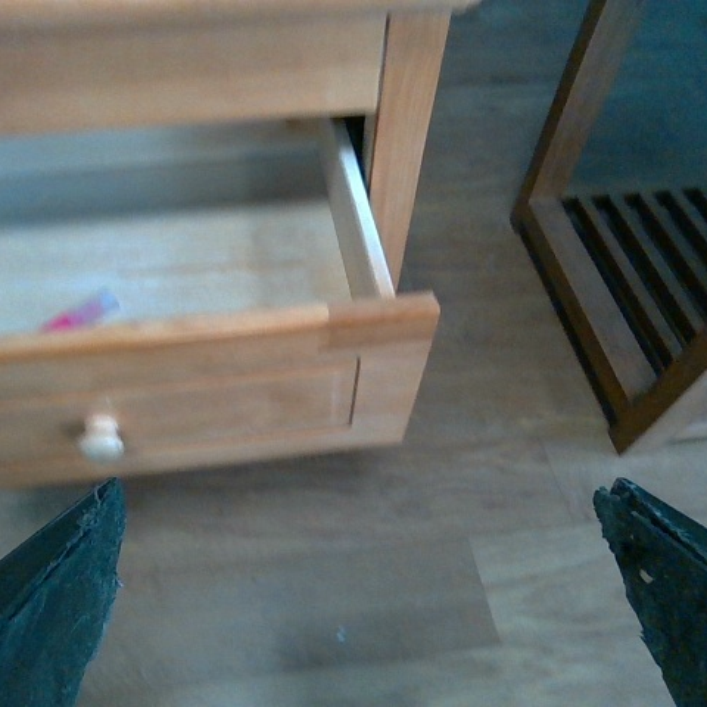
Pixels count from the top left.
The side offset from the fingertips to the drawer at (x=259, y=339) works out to 1.2 inches to the left.
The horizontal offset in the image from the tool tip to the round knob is 4.9 inches to the left.
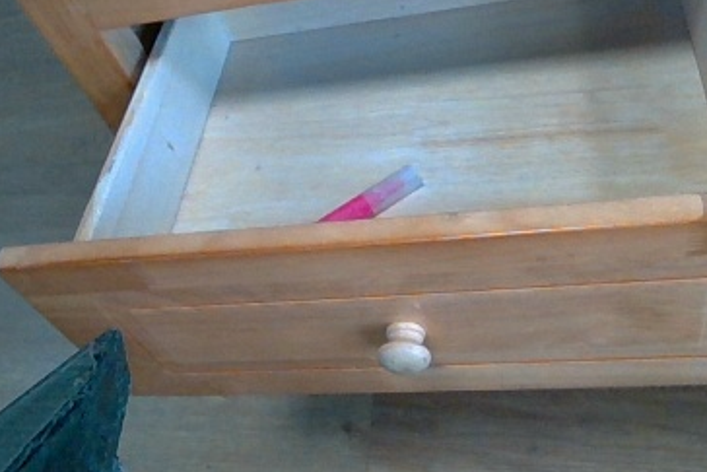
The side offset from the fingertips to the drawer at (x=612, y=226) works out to 3.3 inches to the right.
